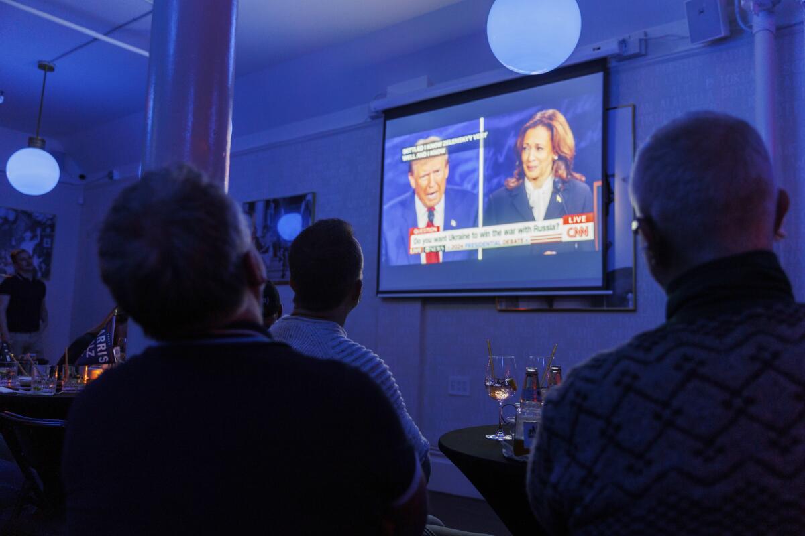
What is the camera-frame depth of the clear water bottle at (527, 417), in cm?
170.9
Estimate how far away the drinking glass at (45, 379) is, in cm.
329.7
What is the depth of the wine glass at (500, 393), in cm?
221.7
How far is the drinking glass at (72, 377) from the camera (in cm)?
333.6
